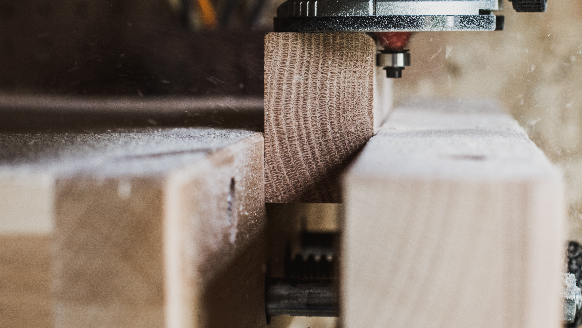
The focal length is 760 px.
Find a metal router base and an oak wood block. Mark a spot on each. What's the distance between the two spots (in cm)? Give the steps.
Metal router base: pixel (387, 22), depth ≈ 29.9 cm
Oak wood block: pixel (318, 111), depth ≈ 29.5 cm
Difference across the image ≈ 4.4 cm
Depth difference = 29.9 − 29.5 = 0.4 cm
Distance = √(difference across the image² + depth difference²) = √(4.4² + 0.4²) = 4.4 cm
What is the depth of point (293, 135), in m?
0.30
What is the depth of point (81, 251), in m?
0.20
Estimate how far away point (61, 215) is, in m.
0.20
